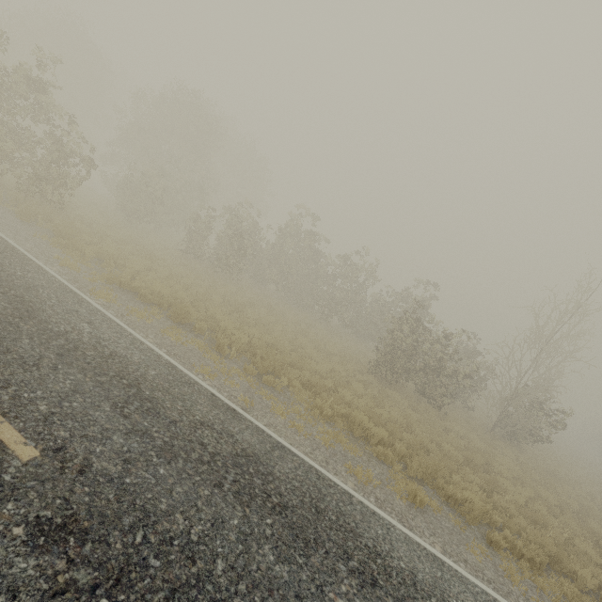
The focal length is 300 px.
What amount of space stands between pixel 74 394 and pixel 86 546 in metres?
2.34

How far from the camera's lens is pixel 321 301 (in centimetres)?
2411

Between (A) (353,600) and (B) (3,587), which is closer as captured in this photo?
(B) (3,587)

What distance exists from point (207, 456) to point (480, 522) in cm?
771

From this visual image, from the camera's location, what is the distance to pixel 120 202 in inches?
821

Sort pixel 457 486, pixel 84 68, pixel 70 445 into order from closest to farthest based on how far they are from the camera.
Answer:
pixel 70 445 < pixel 457 486 < pixel 84 68

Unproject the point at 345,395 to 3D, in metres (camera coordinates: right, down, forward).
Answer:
(1.57, 3.32, 10.58)

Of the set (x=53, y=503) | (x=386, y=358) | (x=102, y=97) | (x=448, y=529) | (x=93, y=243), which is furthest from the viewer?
(x=102, y=97)

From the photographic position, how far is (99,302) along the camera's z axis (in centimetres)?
828

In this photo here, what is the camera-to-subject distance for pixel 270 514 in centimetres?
436

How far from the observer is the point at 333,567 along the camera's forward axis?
409 cm

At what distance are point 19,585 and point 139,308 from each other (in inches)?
304

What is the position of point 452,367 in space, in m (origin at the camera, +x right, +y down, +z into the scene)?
(8.09, 3.53, 16.03)

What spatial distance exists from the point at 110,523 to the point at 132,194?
77.9ft

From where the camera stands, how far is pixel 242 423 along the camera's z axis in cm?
621

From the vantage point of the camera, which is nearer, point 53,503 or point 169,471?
point 53,503

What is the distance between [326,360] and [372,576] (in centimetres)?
1052

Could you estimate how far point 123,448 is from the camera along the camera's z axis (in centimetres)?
411

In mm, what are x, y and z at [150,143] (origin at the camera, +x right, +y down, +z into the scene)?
(-13777, -14378, 27469)

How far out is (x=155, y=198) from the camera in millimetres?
20266

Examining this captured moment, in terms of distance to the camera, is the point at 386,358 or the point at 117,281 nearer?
the point at 117,281
